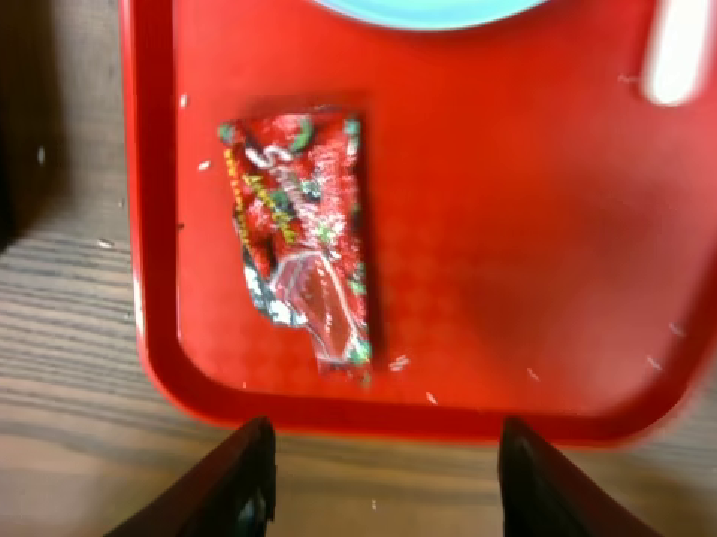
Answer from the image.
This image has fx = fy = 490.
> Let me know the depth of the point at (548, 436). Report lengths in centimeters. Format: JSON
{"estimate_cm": 27.4}
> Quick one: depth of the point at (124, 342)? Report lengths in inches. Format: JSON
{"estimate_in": 10.1}
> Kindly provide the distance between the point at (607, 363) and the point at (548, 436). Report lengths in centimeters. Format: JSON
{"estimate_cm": 5.4}
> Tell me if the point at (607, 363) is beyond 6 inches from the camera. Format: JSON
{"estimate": true}
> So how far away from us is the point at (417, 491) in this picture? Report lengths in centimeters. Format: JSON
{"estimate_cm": 30.4}
